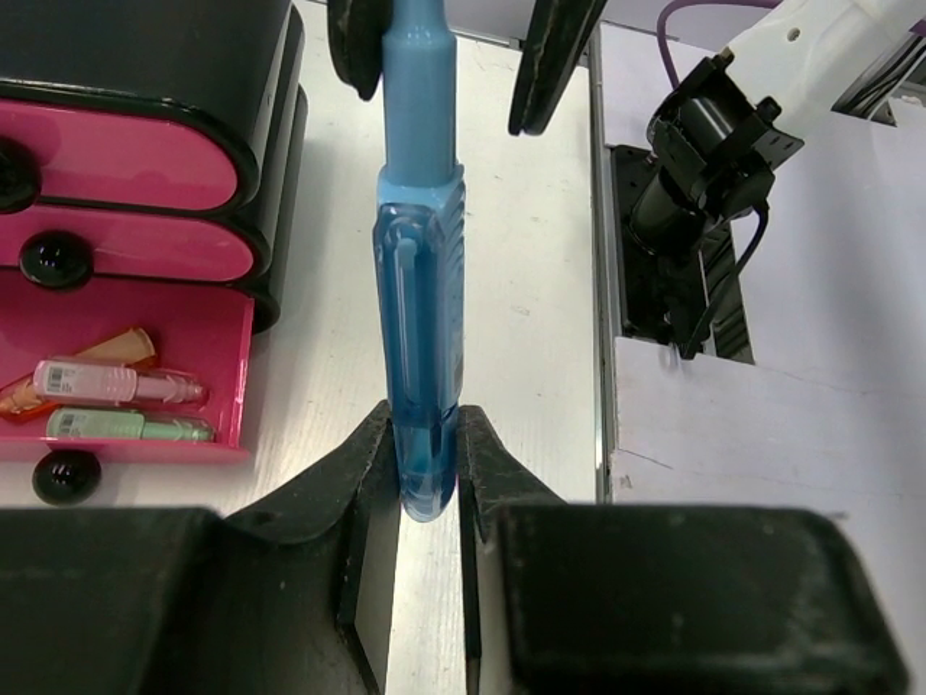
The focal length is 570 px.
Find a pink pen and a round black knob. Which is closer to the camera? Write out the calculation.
Pink pen: at (65, 380), depth ≈ 30.4 cm
Round black knob: at (55, 259), depth ≈ 26.6 cm
Compare the depths: 26.6 < 30.4
Closer to the camera: round black knob
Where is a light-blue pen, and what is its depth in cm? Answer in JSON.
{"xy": [420, 220], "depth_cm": 8.3}
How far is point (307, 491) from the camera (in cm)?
8.7
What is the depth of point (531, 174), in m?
0.495
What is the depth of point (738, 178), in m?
0.365
